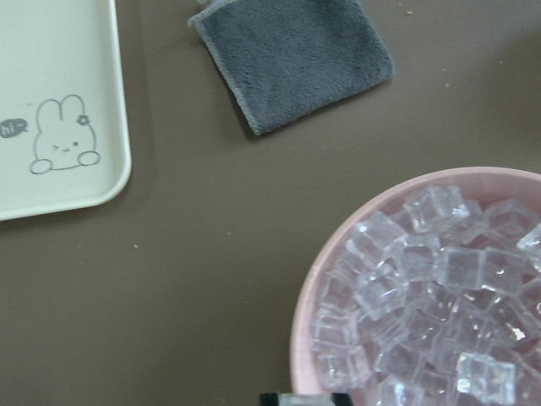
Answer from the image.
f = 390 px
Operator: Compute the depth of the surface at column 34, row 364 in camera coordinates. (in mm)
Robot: 341mm
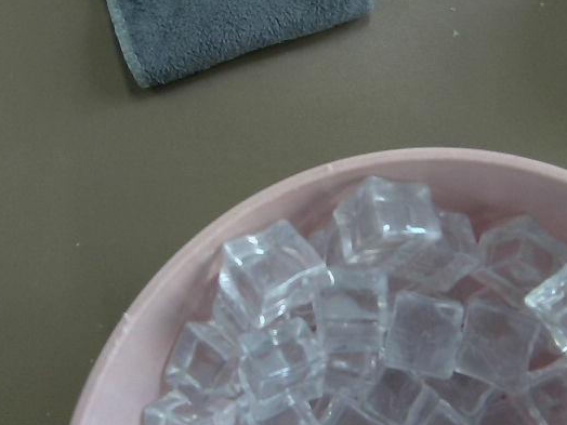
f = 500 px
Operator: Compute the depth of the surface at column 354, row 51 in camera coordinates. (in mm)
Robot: 249mm
